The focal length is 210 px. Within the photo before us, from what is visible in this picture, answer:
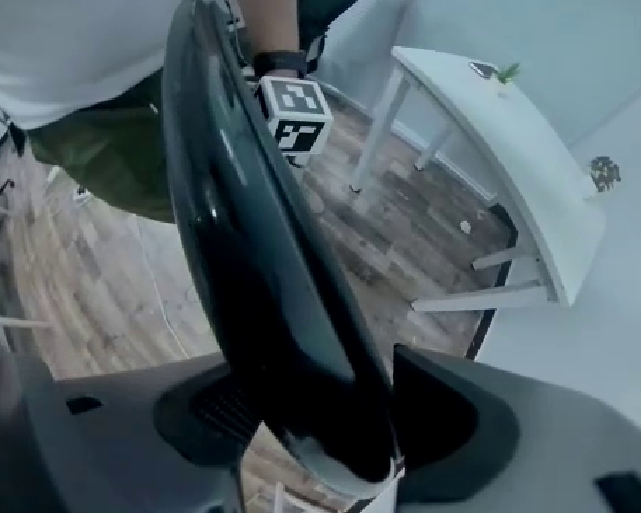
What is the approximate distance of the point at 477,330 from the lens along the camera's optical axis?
0.996m

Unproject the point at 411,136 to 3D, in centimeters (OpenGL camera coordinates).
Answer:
(62.7, 83.0, -125.7)

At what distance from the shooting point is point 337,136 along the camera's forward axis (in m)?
1.251

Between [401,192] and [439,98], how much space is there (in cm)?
81.0

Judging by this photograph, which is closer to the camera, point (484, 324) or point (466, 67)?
point (466, 67)

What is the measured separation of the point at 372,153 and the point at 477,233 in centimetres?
91.2

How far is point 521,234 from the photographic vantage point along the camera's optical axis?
373mm

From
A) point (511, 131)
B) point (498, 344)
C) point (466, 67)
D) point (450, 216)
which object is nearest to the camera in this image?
point (511, 131)

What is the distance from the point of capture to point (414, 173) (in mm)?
1230

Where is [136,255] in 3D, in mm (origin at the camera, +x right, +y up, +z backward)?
(-1004, -9, -964)

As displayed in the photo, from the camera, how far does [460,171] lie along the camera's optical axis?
1231mm

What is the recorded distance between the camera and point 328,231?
3.549 feet

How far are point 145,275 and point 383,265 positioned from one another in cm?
125.3

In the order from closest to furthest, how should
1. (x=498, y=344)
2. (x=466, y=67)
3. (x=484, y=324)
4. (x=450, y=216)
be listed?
(x=466, y=67), (x=498, y=344), (x=484, y=324), (x=450, y=216)

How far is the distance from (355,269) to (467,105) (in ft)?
2.680

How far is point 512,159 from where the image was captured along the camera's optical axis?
0.347m

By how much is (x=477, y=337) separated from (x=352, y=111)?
168.1cm

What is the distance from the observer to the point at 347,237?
108.1cm

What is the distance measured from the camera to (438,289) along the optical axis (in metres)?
1.054

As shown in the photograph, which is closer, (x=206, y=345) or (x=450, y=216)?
(x=206, y=345)

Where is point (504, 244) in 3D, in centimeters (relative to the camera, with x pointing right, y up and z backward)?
(127.0, 6.7, -117.2)

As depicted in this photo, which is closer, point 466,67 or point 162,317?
point 466,67

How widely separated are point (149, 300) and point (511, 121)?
63.70 inches
